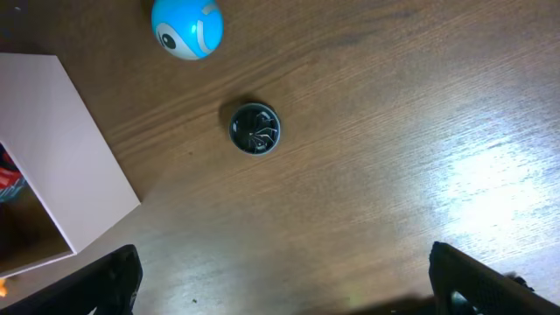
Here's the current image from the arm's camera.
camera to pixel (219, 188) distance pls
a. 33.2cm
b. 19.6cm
a
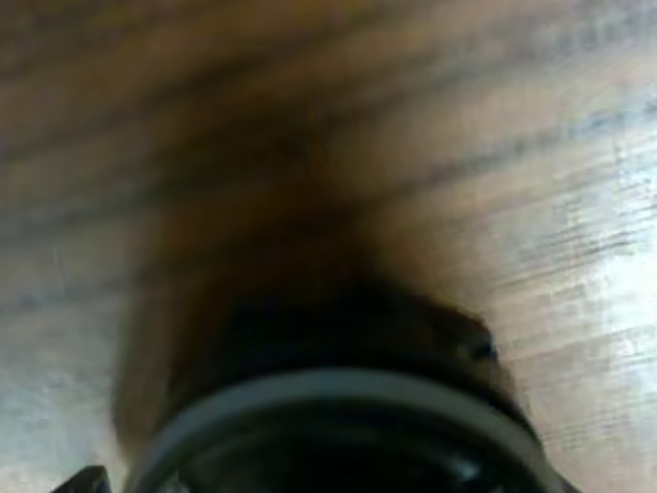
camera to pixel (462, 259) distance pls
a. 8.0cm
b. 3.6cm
a
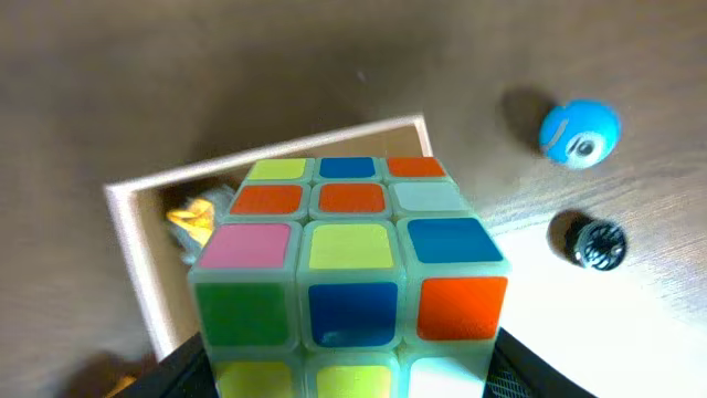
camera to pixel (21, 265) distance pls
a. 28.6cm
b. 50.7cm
a
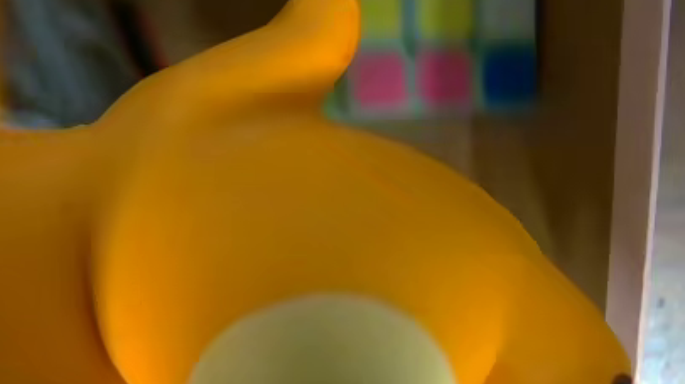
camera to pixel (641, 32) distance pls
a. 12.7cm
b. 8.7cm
a
